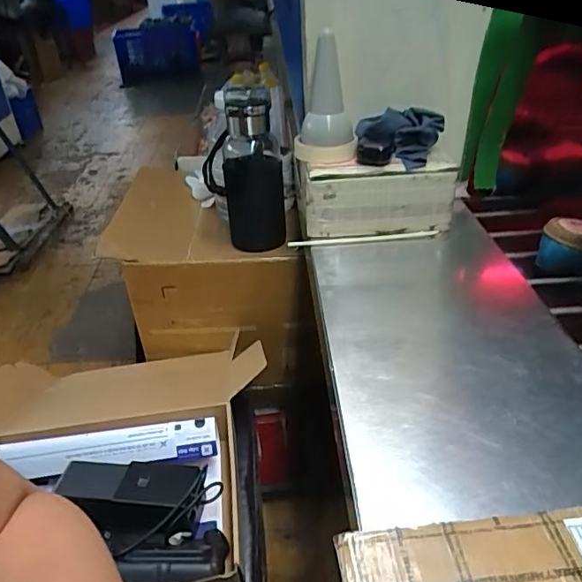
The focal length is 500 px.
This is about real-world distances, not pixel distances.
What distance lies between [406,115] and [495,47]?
159 millimetres

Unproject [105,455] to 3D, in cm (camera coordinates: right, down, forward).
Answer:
(-21.7, 19.2, 58.9)

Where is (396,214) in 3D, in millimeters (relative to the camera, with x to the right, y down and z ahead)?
(139, -101, 660)

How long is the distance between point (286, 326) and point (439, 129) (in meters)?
0.407

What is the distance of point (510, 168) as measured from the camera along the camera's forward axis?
0.853 meters

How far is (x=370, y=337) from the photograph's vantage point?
0.502m

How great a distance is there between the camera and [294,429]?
1085 millimetres

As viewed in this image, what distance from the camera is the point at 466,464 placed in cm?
37.5

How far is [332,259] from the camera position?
680 mm

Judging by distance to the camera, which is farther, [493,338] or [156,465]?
[156,465]

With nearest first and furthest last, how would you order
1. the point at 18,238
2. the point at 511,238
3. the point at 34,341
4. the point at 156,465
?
1. the point at 156,465
2. the point at 511,238
3. the point at 34,341
4. the point at 18,238

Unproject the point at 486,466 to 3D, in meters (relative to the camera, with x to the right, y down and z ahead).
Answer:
(0.145, 0.130, 0.373)

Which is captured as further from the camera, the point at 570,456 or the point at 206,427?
the point at 206,427

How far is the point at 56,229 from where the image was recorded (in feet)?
8.518

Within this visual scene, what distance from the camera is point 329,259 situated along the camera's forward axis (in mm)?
681

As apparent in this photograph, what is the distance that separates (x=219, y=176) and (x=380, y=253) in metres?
0.362

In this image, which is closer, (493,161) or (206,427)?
(206,427)

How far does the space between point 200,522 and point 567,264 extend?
1.783 ft

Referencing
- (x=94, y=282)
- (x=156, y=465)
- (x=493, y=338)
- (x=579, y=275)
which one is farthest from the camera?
(x=94, y=282)

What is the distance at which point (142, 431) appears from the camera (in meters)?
0.604

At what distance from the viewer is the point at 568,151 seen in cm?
87.4

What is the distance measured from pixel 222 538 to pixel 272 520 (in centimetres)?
70.6

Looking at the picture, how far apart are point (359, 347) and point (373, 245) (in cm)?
22.3
